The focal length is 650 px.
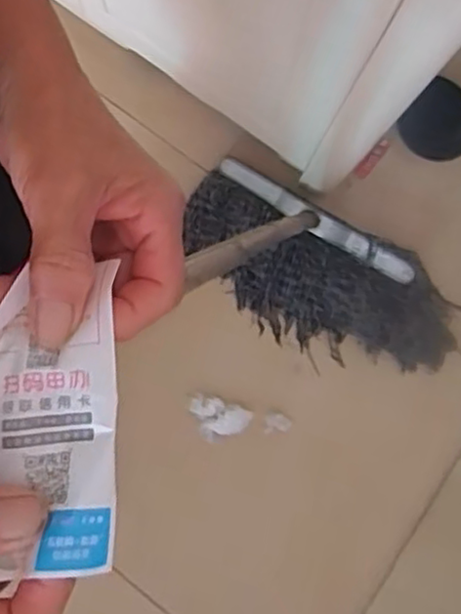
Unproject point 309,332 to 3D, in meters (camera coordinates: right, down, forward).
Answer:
(0.134, 0.034, 1.152)

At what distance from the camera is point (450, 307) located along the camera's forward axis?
117.5cm

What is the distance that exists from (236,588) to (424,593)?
0.993 feet

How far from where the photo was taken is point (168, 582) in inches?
44.38

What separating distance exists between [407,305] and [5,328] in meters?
0.97

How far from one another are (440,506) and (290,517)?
0.26 m

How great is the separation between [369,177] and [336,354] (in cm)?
32.4

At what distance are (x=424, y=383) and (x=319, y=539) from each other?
29.8cm

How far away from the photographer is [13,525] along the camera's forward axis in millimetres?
236

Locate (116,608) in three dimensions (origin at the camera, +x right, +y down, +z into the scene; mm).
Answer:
(-180, 457, 1137)

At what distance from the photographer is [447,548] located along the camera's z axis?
1165 millimetres

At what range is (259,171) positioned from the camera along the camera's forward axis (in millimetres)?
1155

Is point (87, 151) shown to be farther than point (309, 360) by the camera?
No

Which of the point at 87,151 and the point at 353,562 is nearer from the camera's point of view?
the point at 87,151

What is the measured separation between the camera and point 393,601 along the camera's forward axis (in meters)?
1.15

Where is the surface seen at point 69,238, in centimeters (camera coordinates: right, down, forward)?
(-5.9, -2.6, 23.9)

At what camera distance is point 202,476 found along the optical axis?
44.10 inches

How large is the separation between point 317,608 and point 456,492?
0.29 meters

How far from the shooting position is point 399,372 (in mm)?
1146

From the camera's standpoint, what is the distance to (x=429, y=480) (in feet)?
3.66
